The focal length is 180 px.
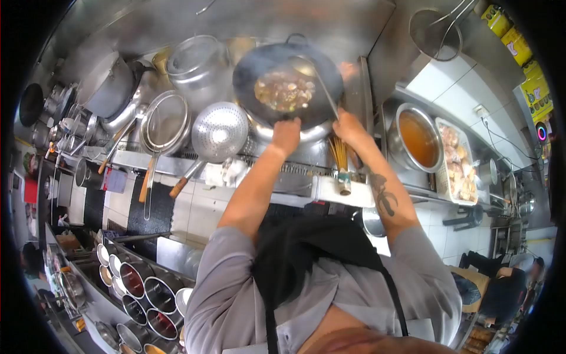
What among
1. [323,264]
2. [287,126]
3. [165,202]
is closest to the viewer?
[323,264]

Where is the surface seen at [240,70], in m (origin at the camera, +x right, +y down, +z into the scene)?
(-0.172, -0.429, 0.598)

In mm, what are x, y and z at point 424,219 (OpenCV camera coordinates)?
(1781, 495, 1764)

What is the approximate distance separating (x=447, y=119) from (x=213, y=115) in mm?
1140

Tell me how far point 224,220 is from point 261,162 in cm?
16.9

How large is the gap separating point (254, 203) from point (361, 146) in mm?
277

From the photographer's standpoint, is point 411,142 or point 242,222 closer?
point 242,222

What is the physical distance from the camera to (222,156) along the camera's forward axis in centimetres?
70.8

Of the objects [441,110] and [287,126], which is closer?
[287,126]

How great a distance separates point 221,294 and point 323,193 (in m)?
0.55

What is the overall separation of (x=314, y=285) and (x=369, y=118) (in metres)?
0.83

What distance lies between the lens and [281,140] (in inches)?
18.58

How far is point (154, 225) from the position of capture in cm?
133.6

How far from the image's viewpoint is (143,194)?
1.809 feet

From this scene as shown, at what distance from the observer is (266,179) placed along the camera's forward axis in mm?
414

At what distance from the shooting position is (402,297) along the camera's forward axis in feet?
0.54

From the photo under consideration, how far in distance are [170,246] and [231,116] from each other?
1.12 m

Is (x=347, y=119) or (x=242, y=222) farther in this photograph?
(x=347, y=119)

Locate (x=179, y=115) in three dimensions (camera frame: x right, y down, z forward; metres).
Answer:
(-0.469, -0.287, 0.666)

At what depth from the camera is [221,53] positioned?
30.67 inches

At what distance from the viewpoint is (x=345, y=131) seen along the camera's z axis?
1.399 ft

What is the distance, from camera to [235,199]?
0.39m

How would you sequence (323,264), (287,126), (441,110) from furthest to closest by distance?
1. (441,110)
2. (287,126)
3. (323,264)
